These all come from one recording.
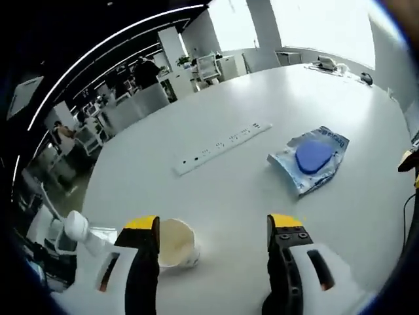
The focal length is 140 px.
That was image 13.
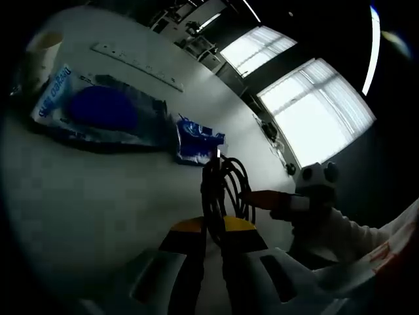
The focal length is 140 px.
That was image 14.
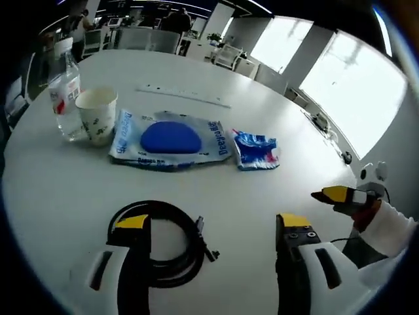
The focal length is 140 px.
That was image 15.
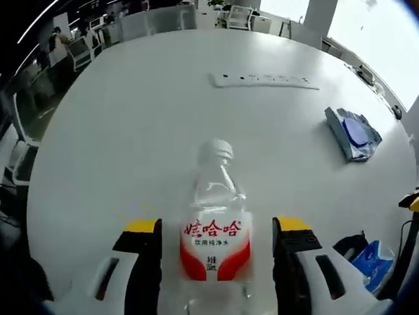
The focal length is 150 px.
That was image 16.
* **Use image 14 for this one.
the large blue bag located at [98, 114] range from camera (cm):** 12
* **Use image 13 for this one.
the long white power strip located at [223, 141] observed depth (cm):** 38
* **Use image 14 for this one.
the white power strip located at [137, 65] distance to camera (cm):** 25
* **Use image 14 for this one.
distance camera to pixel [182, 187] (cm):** 20
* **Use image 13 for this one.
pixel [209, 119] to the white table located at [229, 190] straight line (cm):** 31
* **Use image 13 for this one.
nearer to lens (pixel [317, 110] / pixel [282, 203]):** pixel [282, 203]
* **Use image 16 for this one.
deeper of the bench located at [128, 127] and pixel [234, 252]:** bench located at [128, 127]
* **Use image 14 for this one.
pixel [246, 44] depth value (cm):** 298
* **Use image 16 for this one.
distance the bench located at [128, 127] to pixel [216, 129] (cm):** 13
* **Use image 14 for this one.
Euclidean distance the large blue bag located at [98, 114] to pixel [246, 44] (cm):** 442
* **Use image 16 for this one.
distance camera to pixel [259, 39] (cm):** 48
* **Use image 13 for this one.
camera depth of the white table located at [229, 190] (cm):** 27
